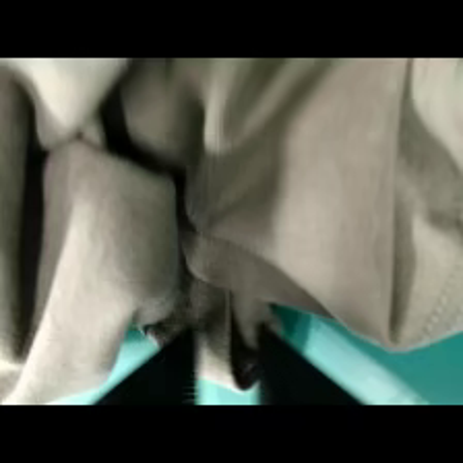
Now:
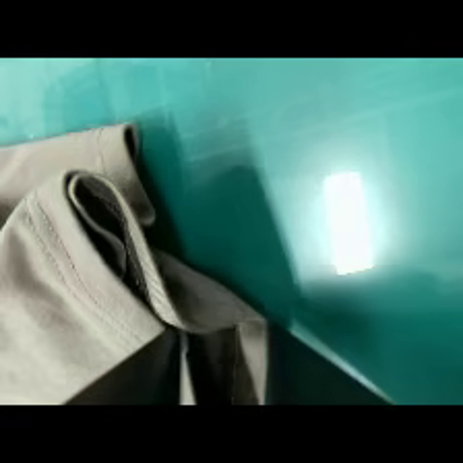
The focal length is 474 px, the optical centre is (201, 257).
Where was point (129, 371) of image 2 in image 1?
on the gripper
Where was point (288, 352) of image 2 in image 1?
on the gripper
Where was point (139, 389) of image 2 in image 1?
on the gripper
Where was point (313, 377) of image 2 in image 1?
on the gripper
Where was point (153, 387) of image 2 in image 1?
on the gripper
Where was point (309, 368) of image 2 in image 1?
on the gripper
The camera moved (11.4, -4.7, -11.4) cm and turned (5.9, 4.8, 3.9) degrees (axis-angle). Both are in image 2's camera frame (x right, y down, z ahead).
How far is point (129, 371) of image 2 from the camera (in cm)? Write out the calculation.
In image 1: it moves with the camera, so can't triangulate
Depth by eye ~ 14.9 cm
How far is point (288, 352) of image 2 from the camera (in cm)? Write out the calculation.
In image 1: it moves with the camera, so can't triangulate
Depth by eye ~ 16.1 cm
